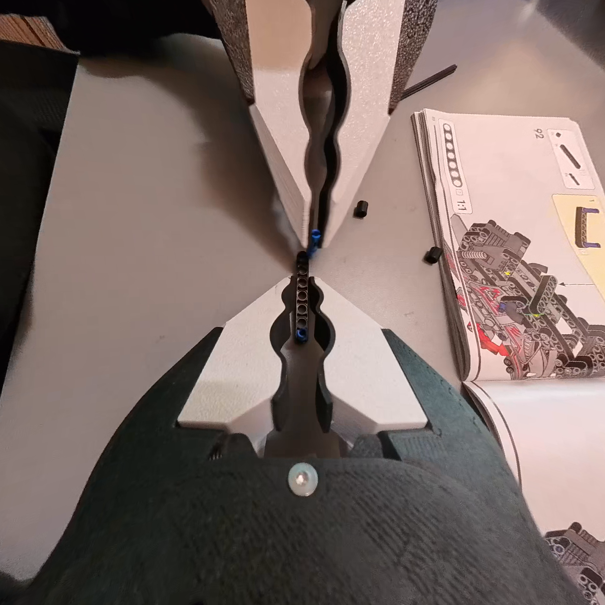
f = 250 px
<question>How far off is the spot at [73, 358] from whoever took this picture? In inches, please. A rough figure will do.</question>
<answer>roughly 5 in</answer>
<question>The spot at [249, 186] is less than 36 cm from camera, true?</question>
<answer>yes</answer>
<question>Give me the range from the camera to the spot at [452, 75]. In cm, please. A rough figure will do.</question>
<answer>roughly 21 cm</answer>
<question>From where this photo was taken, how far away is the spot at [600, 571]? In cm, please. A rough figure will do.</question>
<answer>roughly 12 cm</answer>
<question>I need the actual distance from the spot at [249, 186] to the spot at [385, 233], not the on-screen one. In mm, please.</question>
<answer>roughly 97 mm</answer>
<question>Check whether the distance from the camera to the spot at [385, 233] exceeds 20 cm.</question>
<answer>no</answer>
